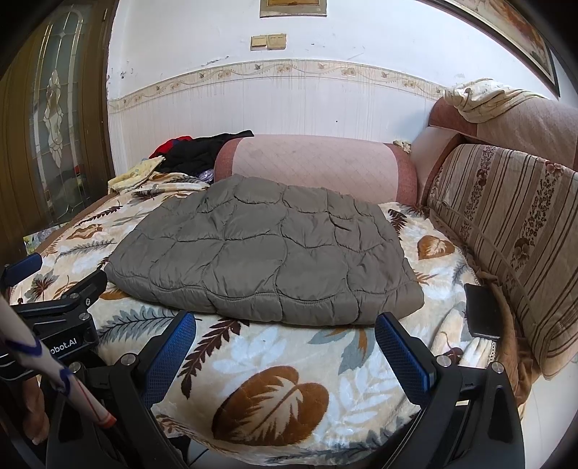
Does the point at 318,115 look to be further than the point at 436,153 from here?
Yes

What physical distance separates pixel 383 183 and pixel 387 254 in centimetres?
52.1

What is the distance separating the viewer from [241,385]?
0.236 meters

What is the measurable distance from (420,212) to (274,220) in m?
0.631

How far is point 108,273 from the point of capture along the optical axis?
0.301 m

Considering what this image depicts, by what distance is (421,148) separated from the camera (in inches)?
30.29

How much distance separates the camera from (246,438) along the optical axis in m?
0.184

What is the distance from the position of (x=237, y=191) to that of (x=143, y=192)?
59.8 cm

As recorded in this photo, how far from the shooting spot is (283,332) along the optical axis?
12.16 inches

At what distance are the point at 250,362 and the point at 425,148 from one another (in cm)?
98.5

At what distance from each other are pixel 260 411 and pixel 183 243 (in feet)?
0.903

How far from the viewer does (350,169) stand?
747 millimetres

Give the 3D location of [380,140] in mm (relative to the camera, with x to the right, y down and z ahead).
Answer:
(462, -530, 919)

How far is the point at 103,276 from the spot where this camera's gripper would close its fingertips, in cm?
14.7

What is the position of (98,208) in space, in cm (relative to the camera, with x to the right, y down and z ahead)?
(-80.6, -17.6, 69.0)

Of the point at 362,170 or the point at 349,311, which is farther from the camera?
the point at 362,170

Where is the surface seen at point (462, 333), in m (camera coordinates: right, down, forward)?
(0.299, 0.144, 0.268)

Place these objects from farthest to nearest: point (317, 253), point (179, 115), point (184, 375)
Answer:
point (179, 115)
point (317, 253)
point (184, 375)

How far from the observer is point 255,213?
0.377 meters

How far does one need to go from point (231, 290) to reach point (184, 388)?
5.88 inches

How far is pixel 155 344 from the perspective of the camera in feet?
0.262

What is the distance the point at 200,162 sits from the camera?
89.0 cm

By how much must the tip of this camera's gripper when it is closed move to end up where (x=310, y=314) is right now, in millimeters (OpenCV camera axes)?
(30, 47, 150)

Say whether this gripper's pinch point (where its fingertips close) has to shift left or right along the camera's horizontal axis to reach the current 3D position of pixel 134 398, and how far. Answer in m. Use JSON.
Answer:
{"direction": "left", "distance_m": 0.050}

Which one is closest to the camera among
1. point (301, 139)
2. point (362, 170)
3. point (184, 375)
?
point (184, 375)

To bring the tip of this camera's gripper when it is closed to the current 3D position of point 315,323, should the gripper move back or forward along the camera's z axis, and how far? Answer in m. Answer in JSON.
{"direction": "forward", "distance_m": 0.162}

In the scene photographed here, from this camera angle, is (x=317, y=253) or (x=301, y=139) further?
(x=301, y=139)
